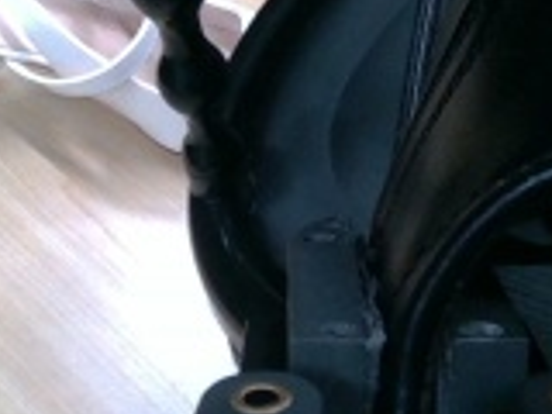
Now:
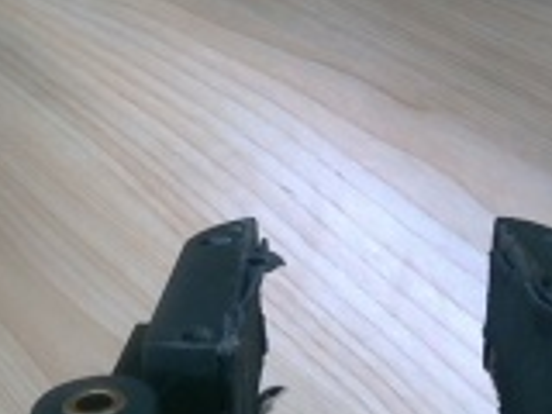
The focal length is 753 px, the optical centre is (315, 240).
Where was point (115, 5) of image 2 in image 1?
out of view
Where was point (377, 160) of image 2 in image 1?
out of view
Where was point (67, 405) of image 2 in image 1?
on the gripper
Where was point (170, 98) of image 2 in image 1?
out of view
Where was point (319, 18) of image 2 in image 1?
out of view
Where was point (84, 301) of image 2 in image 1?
out of view
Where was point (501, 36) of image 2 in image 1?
out of view
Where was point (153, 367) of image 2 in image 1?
on the gripper
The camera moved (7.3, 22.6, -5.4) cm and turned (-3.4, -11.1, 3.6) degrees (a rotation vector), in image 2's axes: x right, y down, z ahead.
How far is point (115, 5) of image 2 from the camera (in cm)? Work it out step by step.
Same point in image 1: out of view, so can't triangulate
Depth by eye ~ 30.1 cm
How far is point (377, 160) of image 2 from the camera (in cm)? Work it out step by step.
Same point in image 1: out of view, so can't triangulate
Depth by eye ~ 23.5 cm
